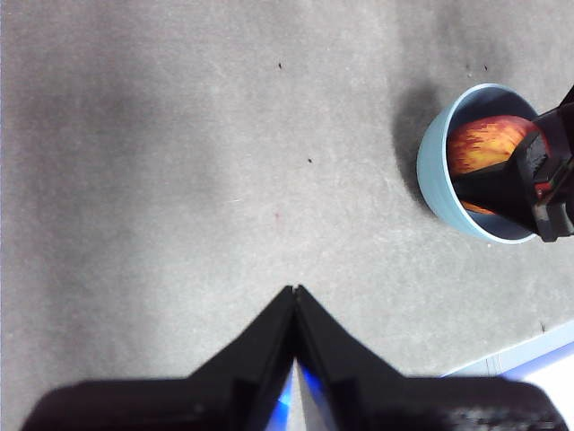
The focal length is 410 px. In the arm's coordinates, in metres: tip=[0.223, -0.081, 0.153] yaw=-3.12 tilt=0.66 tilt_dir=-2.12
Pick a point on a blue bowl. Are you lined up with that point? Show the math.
Blue bowl: at (482, 101)
Going straight down, the gripper lands at: (205, 304)
Gap right in the picture: about 0.201 m
Gap up in the picture: about 0.153 m
Picture right, in the arm's axes = (cos(yaw), sin(yaw)) = (cos(-3.12), sin(-3.12)) = (-1.000, -0.022)
Picture up, in the arm's axes = (-sin(yaw), cos(yaw)) = (0.022, -1.000)
Move = gap right * picture right + gap up * picture up = 0.201 * (-1.000, -0.022) + 0.153 * (0.022, -1.000) = (-0.198, -0.157) m
New position = tip + move = (0.223, -0.081) + (-0.198, -0.157) = (0.025, -0.238) m
Distance to move = sqrt((-0.198)^2 + (-0.157)^2) = 0.253 m
Lined up (within 0.02 m)? 0.253 >= 0.02, so no
